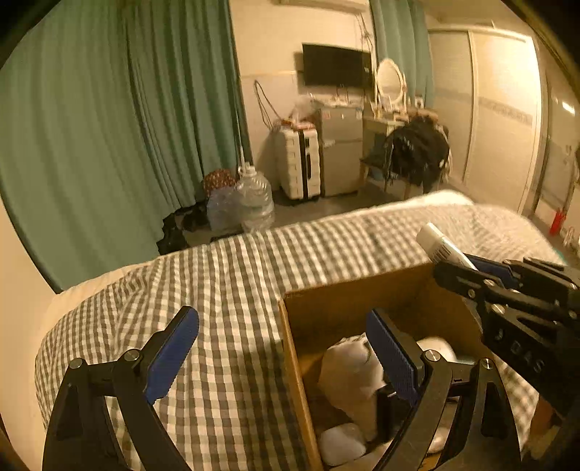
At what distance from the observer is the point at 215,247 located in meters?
0.38

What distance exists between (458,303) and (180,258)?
41.7 centimetres

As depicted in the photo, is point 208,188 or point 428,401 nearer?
point 428,401

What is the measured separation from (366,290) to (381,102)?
2289 mm

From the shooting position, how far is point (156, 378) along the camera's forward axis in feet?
0.21

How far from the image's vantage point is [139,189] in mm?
1364

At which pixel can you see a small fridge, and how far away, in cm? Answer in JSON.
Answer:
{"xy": [341, 152], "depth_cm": 170.8}

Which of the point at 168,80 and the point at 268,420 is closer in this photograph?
the point at 268,420

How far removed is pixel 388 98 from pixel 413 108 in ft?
1.05

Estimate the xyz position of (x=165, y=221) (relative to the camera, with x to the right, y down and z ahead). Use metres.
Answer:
(-1.047, -0.232, 1.809)

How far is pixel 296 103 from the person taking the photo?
1709mm

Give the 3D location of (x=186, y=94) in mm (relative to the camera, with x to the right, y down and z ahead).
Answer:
(-843, -1349, 1484)

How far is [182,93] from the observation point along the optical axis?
144.7cm

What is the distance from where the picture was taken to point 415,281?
225 mm

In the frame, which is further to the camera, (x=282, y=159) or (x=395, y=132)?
(x=282, y=159)

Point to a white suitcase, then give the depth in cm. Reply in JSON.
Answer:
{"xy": [299, 163], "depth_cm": 165.0}

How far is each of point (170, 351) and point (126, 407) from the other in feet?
0.12

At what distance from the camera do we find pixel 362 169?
4.871ft

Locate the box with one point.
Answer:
(290, 362)

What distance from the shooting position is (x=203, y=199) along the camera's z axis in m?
2.08
